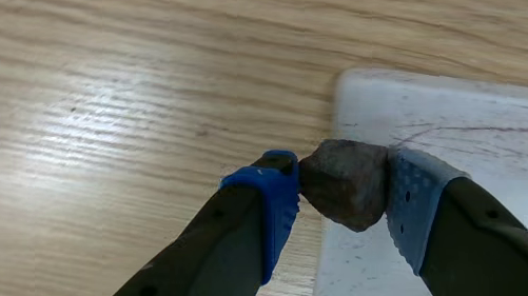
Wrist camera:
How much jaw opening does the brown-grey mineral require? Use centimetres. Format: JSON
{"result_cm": 2.8}
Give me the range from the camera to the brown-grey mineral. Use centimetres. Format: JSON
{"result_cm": 12.4}
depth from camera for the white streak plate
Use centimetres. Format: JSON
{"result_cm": 10.9}
